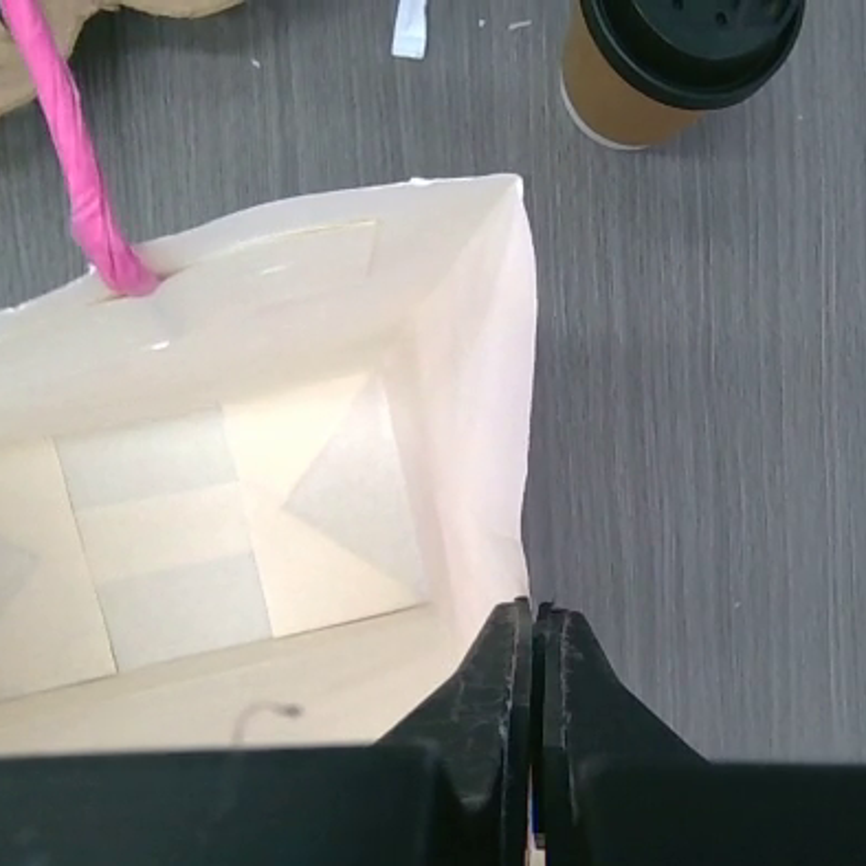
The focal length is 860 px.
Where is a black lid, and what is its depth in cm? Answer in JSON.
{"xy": [691, 53], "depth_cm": 30.6}
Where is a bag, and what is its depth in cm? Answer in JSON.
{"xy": [212, 511], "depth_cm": 36.2}
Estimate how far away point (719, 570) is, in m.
0.436
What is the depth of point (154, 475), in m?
0.353
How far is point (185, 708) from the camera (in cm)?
34.3
